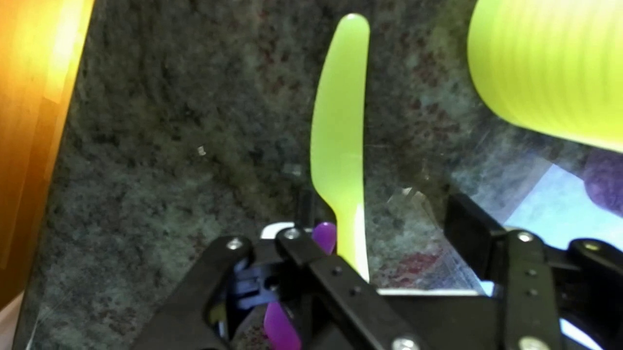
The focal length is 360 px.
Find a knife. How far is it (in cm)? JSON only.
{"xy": [340, 131], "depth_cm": 15.1}
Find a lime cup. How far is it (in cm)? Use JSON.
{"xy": [550, 63], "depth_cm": 9.9}
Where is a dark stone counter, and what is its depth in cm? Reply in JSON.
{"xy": [170, 160], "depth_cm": 15.8}
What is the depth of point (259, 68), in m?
0.142
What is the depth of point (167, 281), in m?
0.182
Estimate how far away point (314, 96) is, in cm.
14.6
